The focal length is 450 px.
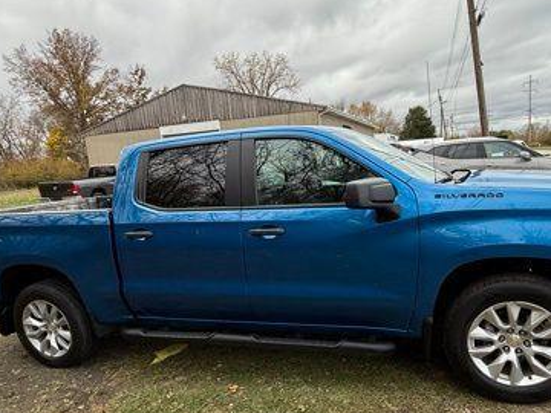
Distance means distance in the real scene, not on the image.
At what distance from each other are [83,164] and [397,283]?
1717 inches

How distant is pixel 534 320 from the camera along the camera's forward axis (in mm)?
2598

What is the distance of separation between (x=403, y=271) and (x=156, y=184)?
75.9 inches

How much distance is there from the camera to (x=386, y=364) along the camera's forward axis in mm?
3349

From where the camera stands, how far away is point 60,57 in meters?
42.8

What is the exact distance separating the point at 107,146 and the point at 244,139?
1156 inches

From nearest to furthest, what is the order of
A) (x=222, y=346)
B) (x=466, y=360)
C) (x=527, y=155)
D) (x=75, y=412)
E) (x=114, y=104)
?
1. (x=466, y=360)
2. (x=75, y=412)
3. (x=222, y=346)
4. (x=527, y=155)
5. (x=114, y=104)

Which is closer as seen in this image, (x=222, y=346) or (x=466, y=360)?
(x=466, y=360)

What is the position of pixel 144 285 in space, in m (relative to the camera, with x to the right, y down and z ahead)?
(-0.97, 0.60, 3.49)

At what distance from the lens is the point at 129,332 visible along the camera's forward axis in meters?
3.69

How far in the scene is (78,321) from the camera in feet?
12.4

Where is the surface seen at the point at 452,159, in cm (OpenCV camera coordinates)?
(454, -118, 1133)

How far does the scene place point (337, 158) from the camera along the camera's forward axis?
3073mm

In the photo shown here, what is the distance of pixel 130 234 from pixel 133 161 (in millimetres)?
597

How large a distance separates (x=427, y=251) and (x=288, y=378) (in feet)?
4.75

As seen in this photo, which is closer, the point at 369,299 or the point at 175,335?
the point at 369,299

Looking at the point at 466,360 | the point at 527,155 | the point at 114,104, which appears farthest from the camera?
the point at 114,104

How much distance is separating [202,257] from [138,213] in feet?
2.02

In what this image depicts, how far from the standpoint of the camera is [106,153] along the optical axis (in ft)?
101

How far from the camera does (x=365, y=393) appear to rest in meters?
3.00

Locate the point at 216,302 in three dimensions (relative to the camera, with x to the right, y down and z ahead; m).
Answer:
(-0.42, 0.70, 3.32)

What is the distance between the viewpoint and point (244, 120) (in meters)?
27.7
